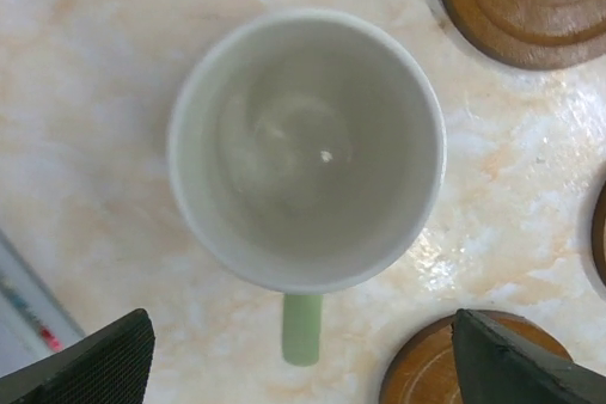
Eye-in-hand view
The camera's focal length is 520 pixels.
Operator: How far does the pale-inside cup sit from the gripper fingertips in cm? Number only.
Robot: 13.2
